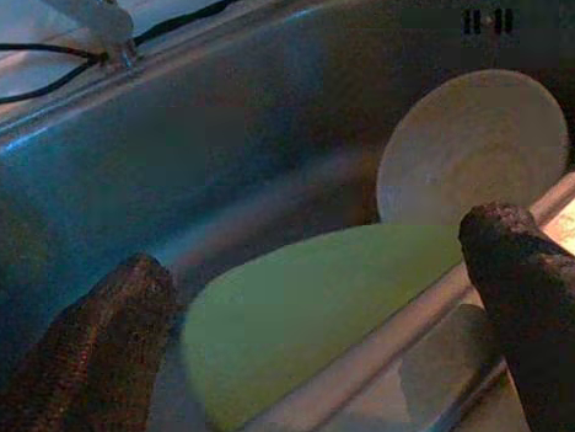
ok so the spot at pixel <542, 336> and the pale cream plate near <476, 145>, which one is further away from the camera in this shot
The pale cream plate near <476, 145>
